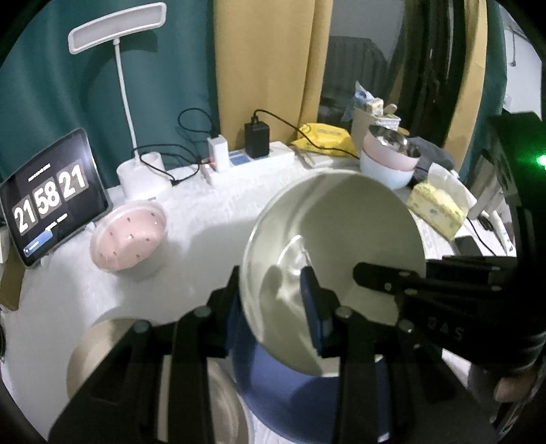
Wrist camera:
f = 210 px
Tell me the distance from the viewpoint to point <115, 313>. Answer in centimeters. Digits only.
=> 18.8
Tell me the distance from the viewpoint to point <127, 233>. Answer in centimeters. Digits only.
=> 25.7
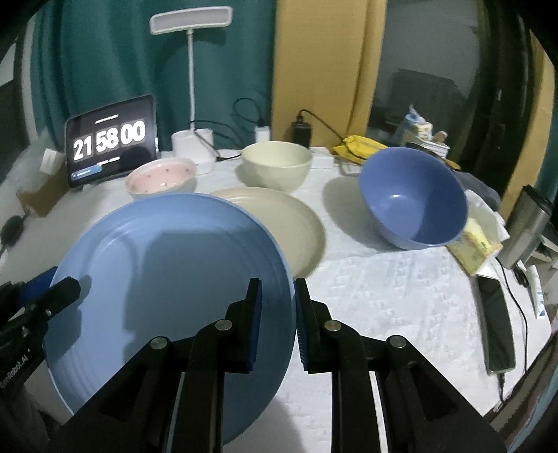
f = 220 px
Tell me the distance from the viewpoint to point <331, 242>. Answer in centimeters. Digits only.
=> 27.7
Tell me the distance from the viewpoint to point <421, 174>. Answer in centimeters. Digits only.
=> 27.1
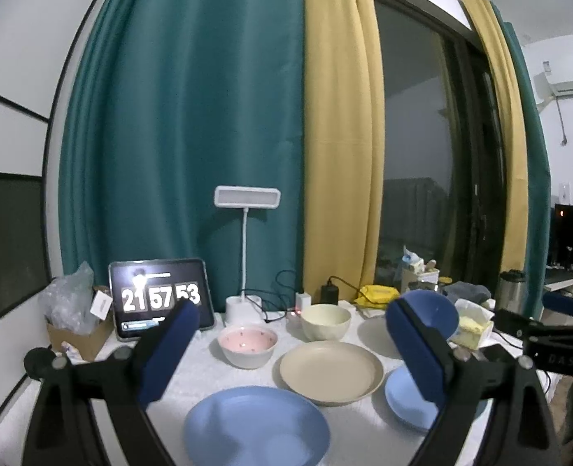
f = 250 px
Tell me the distance from the viewpoint to point <104, 93>. Answer in centimeters. Digits only.
=> 46.3
Tell me the distance from the viewpoint to point <447, 299>. Answer in centimeters. Digits only.
=> 47.9
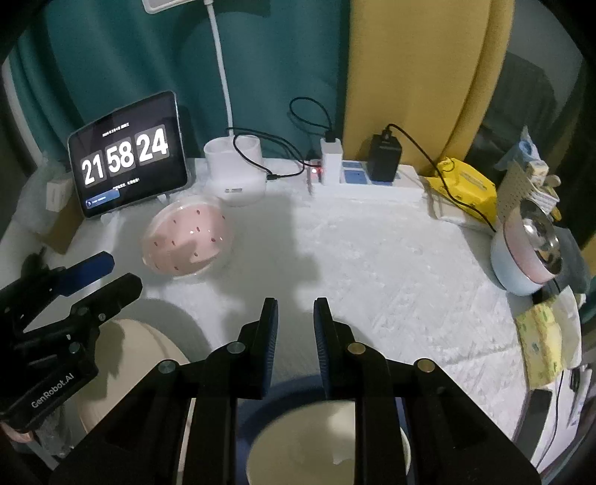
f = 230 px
Tell me the distance from the viewpoint to point <411, 123>. Answer in centimeters. Digits only.
=> 28.1
Tell me the distance from the viewpoint to point <447, 162>. Answer in centimeters. Digits only.
=> 30.2
